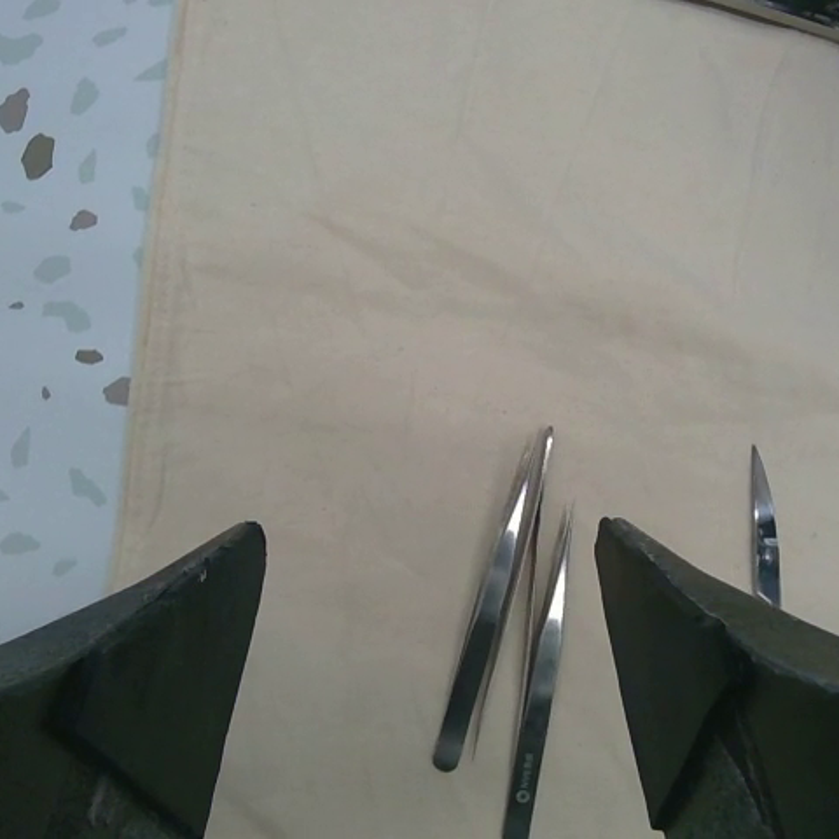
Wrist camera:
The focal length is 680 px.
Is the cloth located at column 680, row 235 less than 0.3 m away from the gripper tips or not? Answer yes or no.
Yes
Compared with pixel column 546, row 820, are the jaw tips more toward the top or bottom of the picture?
Top
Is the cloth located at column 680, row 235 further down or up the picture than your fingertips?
Up
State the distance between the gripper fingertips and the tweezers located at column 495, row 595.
Roughly 0.125 m
